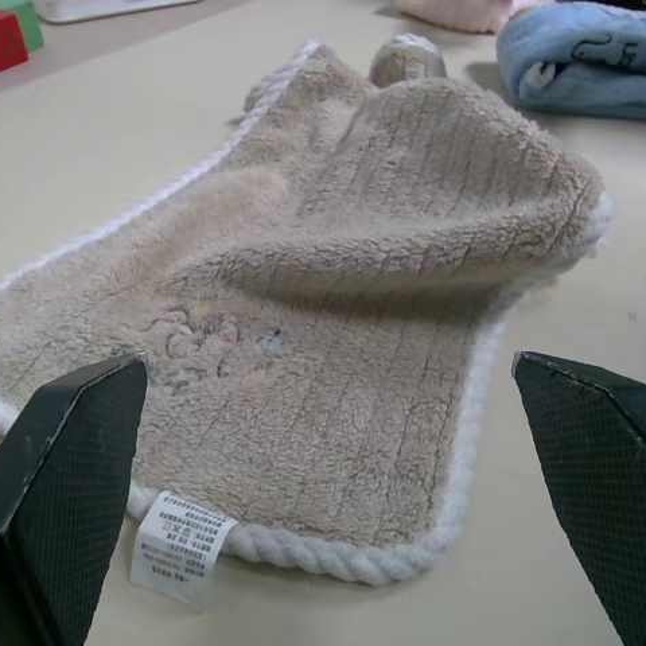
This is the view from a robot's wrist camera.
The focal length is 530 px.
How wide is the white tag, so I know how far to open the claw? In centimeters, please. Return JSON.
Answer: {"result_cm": 2.2}
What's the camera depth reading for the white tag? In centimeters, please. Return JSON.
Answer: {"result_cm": 14.4}
